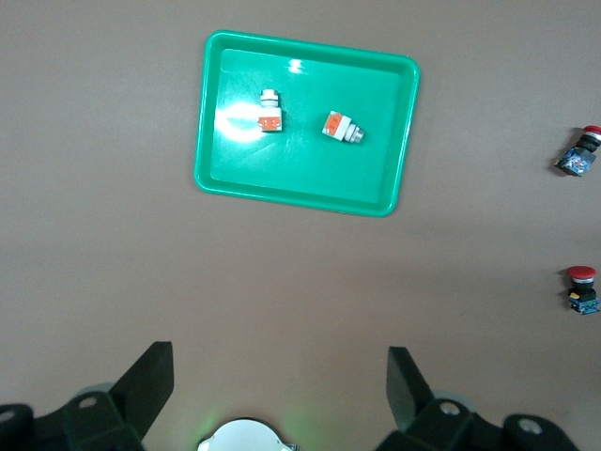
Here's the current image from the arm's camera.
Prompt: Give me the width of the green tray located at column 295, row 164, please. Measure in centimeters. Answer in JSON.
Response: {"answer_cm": 33}

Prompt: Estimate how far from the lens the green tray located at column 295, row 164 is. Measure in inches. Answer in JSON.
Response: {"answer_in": 24}

